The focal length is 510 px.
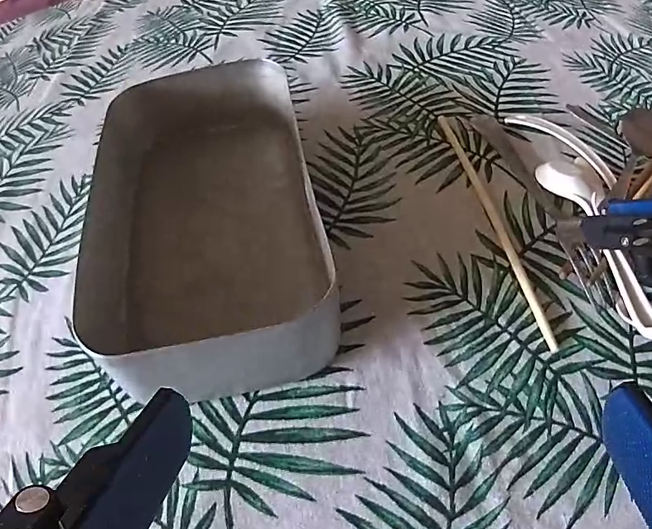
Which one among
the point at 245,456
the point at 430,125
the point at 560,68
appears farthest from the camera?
the point at 560,68

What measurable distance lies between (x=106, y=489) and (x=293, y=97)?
1.136ft

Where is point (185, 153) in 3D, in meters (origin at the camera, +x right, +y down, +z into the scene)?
(-0.101, -0.077, 0.347)

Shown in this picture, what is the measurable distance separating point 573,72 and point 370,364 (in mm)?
328

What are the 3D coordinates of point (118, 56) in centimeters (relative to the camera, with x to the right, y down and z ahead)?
(-21.7, -20.6, 45.9)

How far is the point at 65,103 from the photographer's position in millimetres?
415

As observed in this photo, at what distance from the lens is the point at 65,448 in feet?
0.739

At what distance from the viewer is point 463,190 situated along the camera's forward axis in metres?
0.310

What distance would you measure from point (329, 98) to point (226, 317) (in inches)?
7.78

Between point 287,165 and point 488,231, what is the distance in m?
0.136

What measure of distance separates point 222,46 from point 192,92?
0.145 meters

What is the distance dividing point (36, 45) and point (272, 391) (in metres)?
0.540

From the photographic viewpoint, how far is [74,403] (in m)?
0.240

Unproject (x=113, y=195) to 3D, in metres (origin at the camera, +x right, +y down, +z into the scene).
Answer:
(-0.130, -0.040, 0.289)

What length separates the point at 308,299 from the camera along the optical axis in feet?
0.879

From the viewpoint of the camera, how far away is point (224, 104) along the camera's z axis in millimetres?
341

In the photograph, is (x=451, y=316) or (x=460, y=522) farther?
(x=451, y=316)

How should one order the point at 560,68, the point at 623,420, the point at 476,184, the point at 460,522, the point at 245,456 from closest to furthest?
the point at 623,420 < the point at 460,522 < the point at 245,456 < the point at 476,184 < the point at 560,68

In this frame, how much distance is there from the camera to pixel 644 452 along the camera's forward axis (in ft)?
0.277

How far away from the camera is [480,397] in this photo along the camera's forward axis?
22.7 centimetres

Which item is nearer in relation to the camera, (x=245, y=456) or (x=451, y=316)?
(x=245, y=456)

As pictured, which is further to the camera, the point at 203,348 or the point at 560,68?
the point at 560,68

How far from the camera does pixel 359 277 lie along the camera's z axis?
0.906ft
